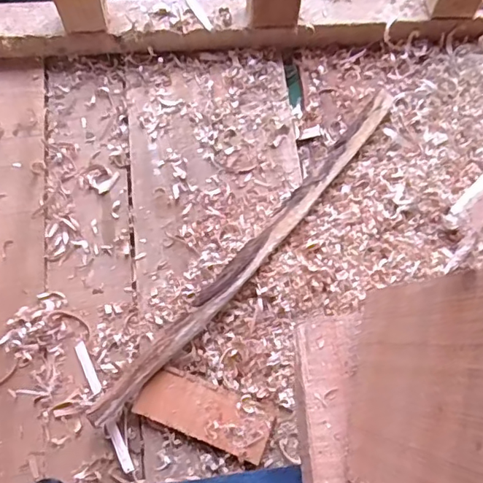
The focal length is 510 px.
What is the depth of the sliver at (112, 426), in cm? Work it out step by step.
Opposite edges: (78, 341), (131, 474)
Real size ≈ 12.5 cm
Apparent size = √((131 − 78)² + (474 − 341)²) = 143 px
Depth = focal length × real size / apparent size = 510 × 12.5 / 143 = 44.6 cm
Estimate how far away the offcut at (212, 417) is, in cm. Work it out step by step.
Opposite edges: (142, 388), (269, 439)
Real size ≈ 11.9 cm
Apparent size = √((269 − 142)² + (439 − 388)²) = 137 px
Depth = focal length × real size / apparent size = 510 × 11.9 / 137 = 44.3 cm
